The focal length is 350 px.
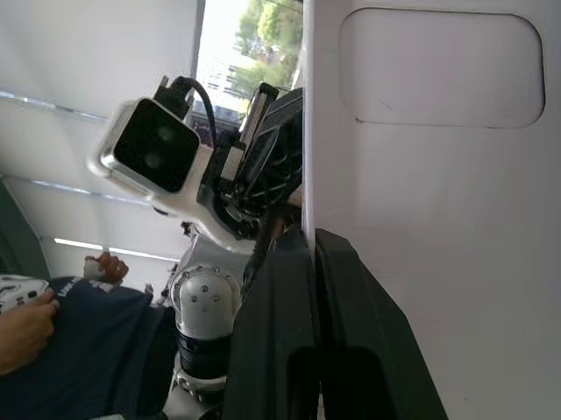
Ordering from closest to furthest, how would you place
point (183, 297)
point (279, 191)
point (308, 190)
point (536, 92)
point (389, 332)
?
point (389, 332) → point (308, 190) → point (536, 92) → point (279, 191) → point (183, 297)

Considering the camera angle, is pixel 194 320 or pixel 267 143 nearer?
pixel 267 143

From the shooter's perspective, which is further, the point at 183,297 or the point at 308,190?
the point at 183,297

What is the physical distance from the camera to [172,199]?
0.19 meters

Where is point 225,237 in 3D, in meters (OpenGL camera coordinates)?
(-0.034, -0.019, -0.235)

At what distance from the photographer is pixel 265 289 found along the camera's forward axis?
0.07 m

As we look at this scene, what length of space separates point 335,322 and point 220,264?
0.23 meters

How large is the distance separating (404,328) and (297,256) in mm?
26

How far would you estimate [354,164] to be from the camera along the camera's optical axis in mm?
116

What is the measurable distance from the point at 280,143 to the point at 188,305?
0.587ft

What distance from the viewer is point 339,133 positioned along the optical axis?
11.8 cm

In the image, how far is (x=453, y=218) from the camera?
114 millimetres

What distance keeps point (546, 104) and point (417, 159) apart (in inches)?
2.24

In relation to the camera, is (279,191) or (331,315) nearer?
(331,315)

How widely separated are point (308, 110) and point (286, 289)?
51 millimetres

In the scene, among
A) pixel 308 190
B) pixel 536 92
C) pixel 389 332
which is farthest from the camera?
pixel 536 92

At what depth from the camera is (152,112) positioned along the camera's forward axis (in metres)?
0.19

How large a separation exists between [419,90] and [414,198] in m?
0.04

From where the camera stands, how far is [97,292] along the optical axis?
0.88 meters

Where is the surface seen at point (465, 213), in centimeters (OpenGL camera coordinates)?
(6.3, -0.1, -11.5)

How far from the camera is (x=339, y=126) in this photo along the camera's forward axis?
11.8 centimetres

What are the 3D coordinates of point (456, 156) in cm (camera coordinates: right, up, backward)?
(6.2, 1.9, -11.9)

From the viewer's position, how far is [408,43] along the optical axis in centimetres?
12.4
